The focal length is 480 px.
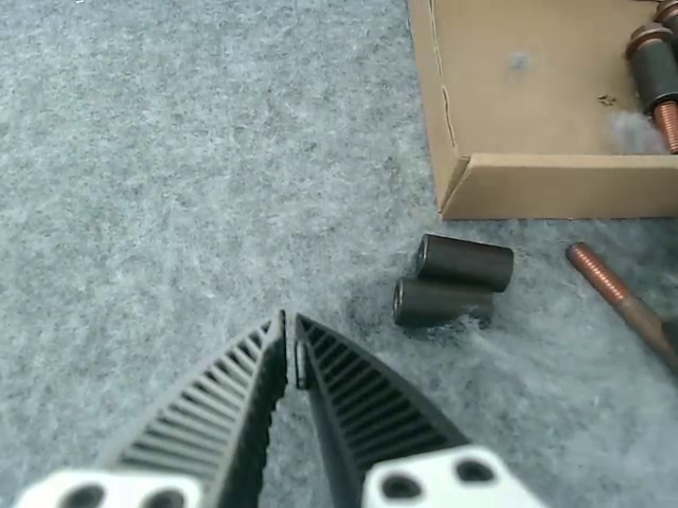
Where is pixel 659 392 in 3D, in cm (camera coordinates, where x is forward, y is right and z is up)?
(17.1, 11.5, -4.7)

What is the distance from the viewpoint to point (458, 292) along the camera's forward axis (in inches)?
6.76

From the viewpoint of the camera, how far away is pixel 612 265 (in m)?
0.192

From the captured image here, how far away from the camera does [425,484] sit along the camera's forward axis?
0.237 ft

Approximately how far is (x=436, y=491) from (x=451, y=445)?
0.038ft

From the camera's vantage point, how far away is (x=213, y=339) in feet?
0.578

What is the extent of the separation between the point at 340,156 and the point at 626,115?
0.131 m

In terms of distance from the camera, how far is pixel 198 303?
182 mm

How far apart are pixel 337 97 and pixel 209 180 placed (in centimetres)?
7.0

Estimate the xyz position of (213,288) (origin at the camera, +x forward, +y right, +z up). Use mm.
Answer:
(185, -48, -11)

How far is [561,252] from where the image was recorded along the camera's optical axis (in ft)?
0.637

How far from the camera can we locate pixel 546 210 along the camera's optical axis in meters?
0.194

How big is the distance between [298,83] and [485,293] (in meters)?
0.130

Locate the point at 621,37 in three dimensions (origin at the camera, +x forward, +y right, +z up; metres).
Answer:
(0.240, 0.142, 0.112)

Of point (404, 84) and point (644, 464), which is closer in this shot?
point (644, 464)

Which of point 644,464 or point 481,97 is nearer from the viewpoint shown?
point 644,464

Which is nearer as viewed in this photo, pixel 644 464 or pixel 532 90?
pixel 644 464

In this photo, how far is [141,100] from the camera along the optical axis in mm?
220

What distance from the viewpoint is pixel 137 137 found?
0.696 feet

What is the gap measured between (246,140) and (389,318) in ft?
0.331

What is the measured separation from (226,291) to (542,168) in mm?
124
